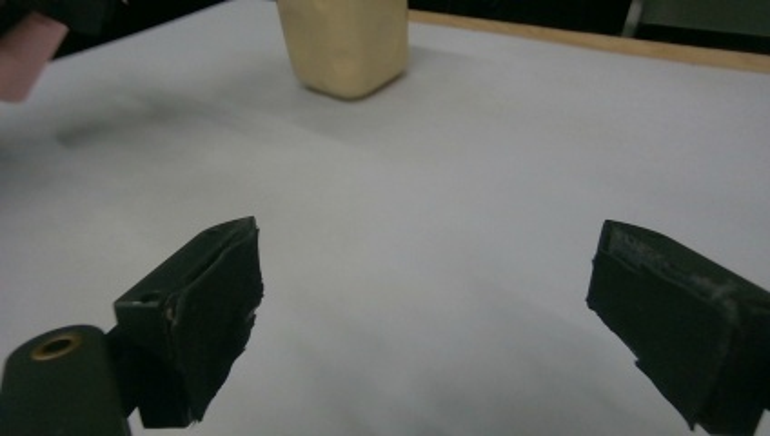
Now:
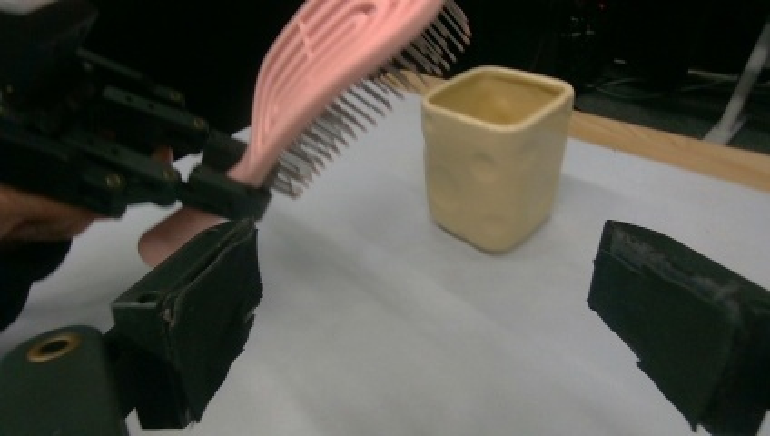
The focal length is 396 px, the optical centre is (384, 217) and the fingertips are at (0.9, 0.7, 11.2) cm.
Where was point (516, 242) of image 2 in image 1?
[372, 90]
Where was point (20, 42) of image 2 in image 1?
out of view
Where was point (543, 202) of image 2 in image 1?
[393, 55]
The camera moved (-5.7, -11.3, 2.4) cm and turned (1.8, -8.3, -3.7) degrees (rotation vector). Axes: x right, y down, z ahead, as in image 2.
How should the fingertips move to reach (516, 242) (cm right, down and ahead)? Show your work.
Same point in image 1: (372, 90)
Lens distortion: small
With the camera's turn undone = (372, 90) rotated by (-1.8, 8.3, 3.7) degrees = (437, 104)
Parallax in y = 104 − 242 = -138 px
Pixels from centre = 104 − 217 = -113 px
Depth = (focal length × move down − pixels from centre × move ahead) ÷ parallax = (396 × (-11.3) − (-113) × 2.4) ÷ (-138) = (-4474.8 − (-271.2)) ÷ (-138) = -4203.6 ÷ (-138) = 30.5 cm
Right of the camera = (x − centre x) × depth ÷ focal length = (516 − 384) × 30.5 ÷ 396 = 10.2 cm
Down from the camera = (y − centre y) × depth ÷ focal length = (242 − 217) × 30.5 ÷ 396 = 1.9 cm
Offset = (right, down, depth) − fingertips = (10.2, 1.9, 30.5) − (0.9, 0.7, 11.2) = (9.3, 1.2, 19.3) cm
Is that point where the fingertips would close? no
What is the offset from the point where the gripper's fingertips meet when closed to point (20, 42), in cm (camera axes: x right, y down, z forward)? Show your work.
Same point in image 1: out of view, so can't triangulate
Depth ≈ 15.0 cm
Right of the camera = (x − centre x) × depth ÷ focal length = (20 − 384) × 15.0 ÷ 396 = -13.8 cm
Down from the camera = (y − centre y) × depth ÷ focal length = (42 − 217) × 15.0 ÷ 396 = -6.6 cm
Offset = (right, down, depth) − fingertips = (-13.8, -6.6, 15.0) − (0.9, 0.7, 11.2) = (-14.7, -7.3, 3.8) cm
Is that point where the fingertips would close? no
